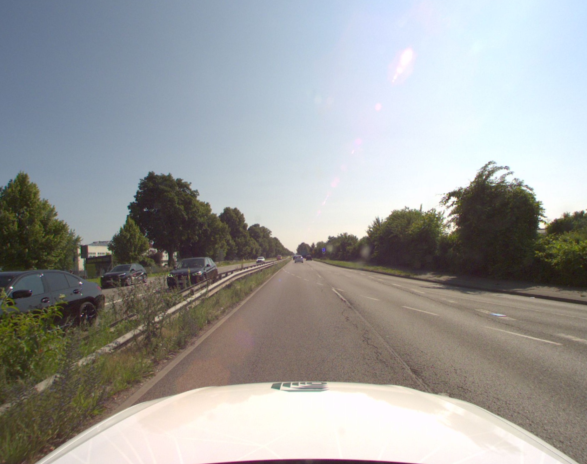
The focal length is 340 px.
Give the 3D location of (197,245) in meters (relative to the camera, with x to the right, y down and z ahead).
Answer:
(-19.88, 2.78, 70.64)

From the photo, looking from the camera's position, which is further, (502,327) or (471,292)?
(471,292)

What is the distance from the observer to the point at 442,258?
83.8 ft

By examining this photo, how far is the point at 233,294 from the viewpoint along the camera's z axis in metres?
11.5

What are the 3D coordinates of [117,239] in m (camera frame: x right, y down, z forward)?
(-23.48, 1.06, 45.47)

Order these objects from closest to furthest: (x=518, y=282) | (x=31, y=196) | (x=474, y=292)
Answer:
(x=474, y=292), (x=518, y=282), (x=31, y=196)

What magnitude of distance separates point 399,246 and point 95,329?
3239 centimetres

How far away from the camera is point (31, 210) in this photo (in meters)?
31.9

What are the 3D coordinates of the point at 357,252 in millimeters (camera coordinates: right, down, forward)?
(11420, 3726, 60691)

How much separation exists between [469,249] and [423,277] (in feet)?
10.7

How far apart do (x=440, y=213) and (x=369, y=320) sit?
2163 cm

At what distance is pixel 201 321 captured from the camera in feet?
22.9

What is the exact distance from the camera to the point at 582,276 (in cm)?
1450

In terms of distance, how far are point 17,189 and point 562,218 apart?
238 ft

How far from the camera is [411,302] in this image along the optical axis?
36.0 feet

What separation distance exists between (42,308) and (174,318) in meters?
3.11

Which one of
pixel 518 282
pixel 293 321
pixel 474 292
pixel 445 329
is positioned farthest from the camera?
pixel 518 282

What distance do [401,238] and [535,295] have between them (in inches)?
851

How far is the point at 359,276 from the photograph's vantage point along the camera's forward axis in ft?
78.6

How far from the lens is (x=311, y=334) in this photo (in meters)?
6.52

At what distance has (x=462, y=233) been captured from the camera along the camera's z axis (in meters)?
22.6

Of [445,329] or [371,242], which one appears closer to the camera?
[445,329]
